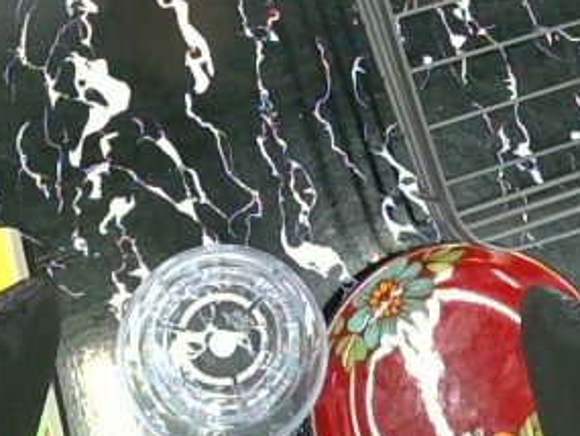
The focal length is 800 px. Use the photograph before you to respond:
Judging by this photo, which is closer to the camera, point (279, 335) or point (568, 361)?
point (568, 361)

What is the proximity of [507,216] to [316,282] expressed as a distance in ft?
0.35

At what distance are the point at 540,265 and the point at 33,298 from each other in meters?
0.31

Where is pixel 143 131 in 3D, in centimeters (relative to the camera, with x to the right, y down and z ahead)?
(-7.6, -4.5, 41.0)

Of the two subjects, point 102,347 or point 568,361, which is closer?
point 568,361

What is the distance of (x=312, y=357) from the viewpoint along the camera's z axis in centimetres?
37.8

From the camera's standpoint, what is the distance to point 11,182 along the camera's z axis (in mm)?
402

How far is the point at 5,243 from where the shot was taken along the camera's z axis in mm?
371

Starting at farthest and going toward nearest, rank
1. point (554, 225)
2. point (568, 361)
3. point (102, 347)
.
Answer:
point (554, 225)
point (102, 347)
point (568, 361)

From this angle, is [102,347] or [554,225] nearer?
[102,347]

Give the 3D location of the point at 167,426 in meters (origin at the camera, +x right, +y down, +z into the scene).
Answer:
(-0.060, 0.103, 0.395)

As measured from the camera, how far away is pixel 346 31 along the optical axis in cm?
42.4

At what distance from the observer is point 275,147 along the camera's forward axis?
41.5 centimetres

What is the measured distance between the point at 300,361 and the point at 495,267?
0.358 feet

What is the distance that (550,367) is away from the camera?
133 mm

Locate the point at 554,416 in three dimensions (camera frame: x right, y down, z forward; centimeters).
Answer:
(4.4, 3.3, 13.1)

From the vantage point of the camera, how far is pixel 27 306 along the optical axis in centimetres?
13.1

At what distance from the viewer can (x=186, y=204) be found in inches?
16.07

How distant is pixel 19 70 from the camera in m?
0.41

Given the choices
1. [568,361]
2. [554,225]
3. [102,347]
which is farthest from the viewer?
[554,225]

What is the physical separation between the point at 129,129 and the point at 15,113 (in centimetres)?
5.8

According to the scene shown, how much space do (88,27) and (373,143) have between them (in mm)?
161

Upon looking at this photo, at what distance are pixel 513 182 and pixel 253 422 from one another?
0.609 ft
